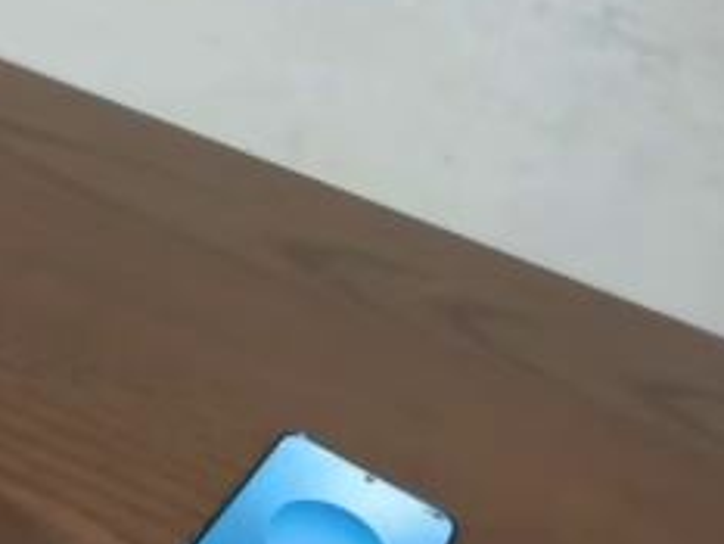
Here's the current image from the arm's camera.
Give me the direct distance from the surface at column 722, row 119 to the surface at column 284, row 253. Around 256 mm.
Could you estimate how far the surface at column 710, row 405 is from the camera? Somewhere near 556 mm.
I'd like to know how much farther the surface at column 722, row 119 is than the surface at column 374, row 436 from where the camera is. 165 mm behind.
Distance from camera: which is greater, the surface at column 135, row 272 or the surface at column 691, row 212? The surface at column 691, row 212.
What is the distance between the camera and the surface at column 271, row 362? Somewhere near 438 mm.
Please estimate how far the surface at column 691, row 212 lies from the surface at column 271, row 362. roughly 294 mm
